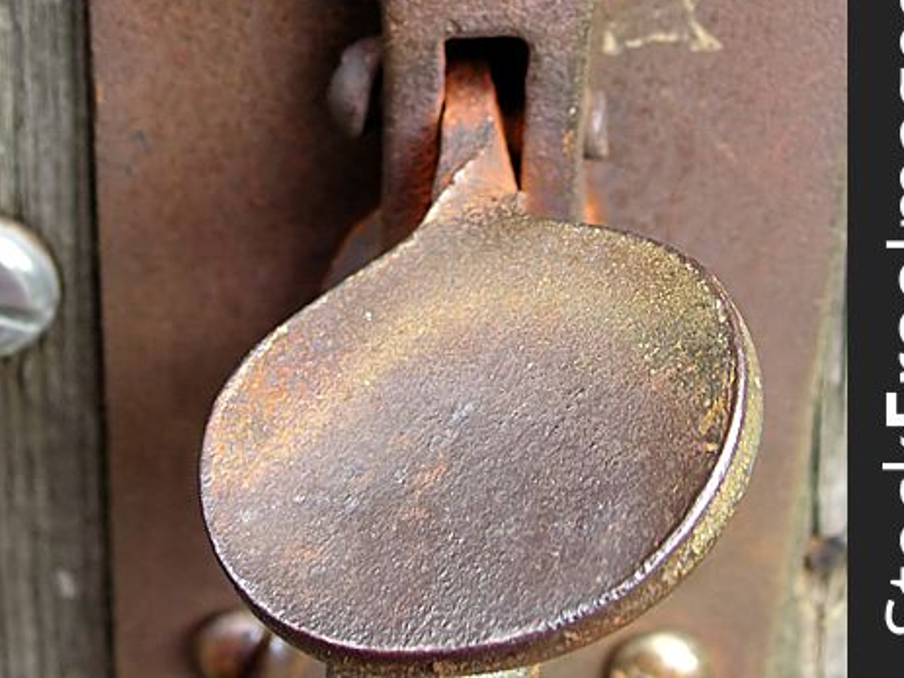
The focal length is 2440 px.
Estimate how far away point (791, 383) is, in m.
0.25
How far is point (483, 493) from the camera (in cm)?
19.1
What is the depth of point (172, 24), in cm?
23.9
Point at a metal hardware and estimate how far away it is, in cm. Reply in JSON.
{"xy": [483, 290], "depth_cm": 20.5}
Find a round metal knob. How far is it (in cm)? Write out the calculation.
Pixel: (483, 448)
Edges: (217, 553), (748, 342)
Apparent size = √((748 − 217)² + (553 − 342)²) = 571 px
Real size ≈ 4.6 cm
Distance = focal length × real size / apparent size = 2440 × 4.6 / 571 = 19.7 cm
